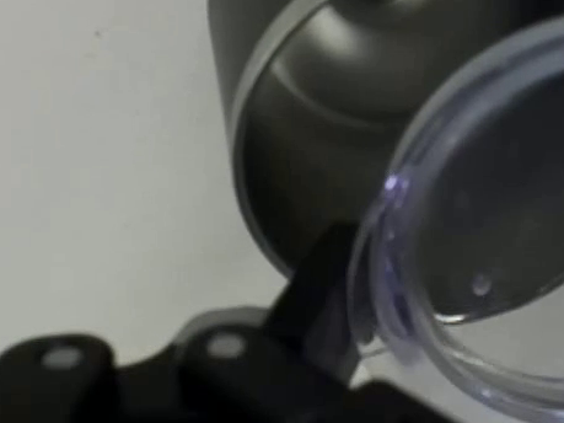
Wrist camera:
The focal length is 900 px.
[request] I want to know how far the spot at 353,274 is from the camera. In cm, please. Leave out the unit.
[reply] 15
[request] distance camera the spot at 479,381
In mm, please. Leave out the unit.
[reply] 168
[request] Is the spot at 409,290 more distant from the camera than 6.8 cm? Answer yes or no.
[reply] yes
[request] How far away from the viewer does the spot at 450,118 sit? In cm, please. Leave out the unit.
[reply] 15
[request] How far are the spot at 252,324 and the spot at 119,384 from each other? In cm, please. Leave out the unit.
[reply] 2
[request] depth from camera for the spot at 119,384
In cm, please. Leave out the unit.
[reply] 11
